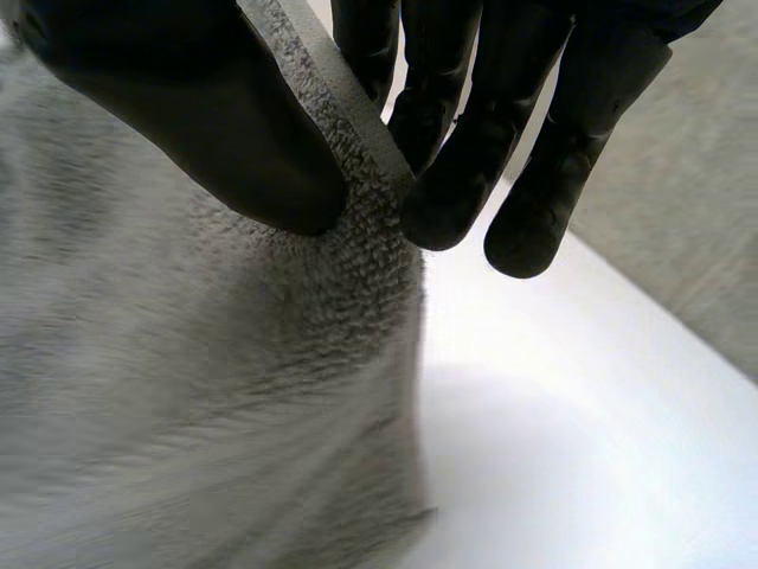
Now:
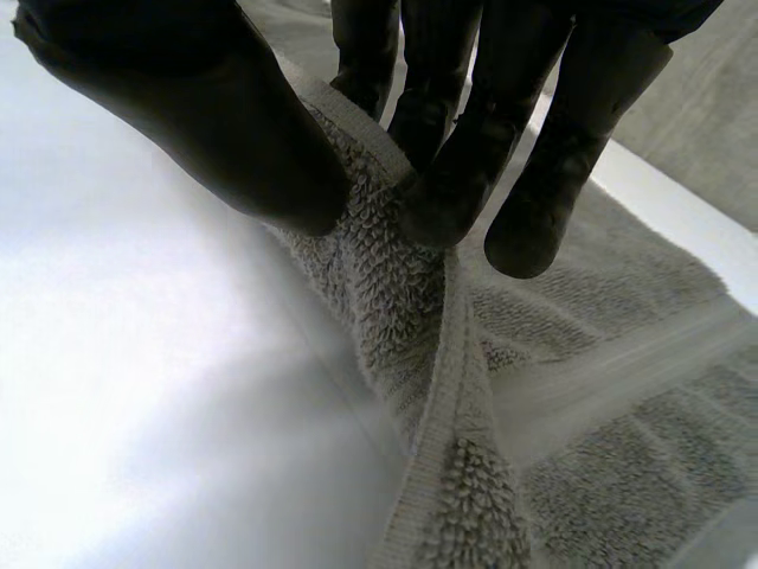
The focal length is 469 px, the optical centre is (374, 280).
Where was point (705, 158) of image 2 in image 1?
[739, 324]
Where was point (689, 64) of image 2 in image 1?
[721, 226]
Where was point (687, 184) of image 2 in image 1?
[719, 349]
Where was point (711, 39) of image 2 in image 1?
[743, 205]
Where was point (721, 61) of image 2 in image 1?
[755, 228]
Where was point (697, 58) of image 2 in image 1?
[728, 221]
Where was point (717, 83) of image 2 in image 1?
[750, 249]
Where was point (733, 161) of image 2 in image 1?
out of view
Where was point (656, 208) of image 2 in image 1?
[681, 377]
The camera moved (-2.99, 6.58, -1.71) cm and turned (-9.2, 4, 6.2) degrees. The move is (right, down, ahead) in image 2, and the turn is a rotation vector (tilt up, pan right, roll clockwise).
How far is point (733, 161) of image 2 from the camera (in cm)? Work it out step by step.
In image 1: out of view, so can't triangulate
Estimated depth: about 50.3 cm
